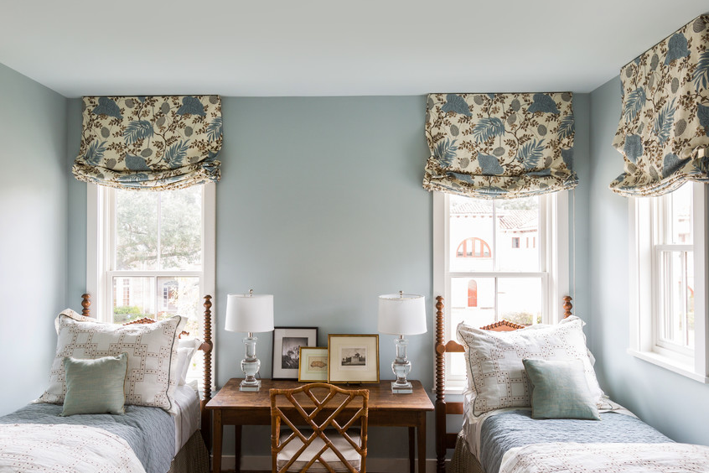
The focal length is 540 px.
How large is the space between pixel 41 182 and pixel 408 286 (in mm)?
2502

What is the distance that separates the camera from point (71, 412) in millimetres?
2770

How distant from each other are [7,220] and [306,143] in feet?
6.20

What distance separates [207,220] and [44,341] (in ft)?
4.31

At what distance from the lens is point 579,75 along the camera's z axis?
132 inches

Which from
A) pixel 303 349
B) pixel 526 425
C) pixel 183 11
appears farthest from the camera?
pixel 303 349

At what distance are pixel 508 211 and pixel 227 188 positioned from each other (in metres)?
1.97

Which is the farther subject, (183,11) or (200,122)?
(200,122)

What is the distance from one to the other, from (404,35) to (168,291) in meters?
2.37

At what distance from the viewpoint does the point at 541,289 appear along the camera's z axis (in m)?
3.81

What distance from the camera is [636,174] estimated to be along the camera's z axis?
3053 mm

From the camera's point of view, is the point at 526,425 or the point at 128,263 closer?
the point at 526,425

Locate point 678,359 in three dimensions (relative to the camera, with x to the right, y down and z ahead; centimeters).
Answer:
(172, 65, 293)

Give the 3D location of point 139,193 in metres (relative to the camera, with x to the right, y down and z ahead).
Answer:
(-1.54, -0.31, 3.81)

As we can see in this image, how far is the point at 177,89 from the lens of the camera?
140 inches

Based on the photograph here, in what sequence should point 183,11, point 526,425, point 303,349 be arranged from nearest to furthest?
point 183,11
point 526,425
point 303,349

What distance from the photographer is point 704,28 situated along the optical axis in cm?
250

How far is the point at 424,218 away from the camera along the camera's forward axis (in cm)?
371

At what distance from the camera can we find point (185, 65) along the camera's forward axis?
307cm

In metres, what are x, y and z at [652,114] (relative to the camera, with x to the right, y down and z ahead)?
(1.56, -0.64, 2.89)

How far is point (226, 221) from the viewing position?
12.2 ft

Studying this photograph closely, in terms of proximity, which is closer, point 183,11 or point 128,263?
point 183,11

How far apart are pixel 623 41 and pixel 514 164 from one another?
41.0 inches
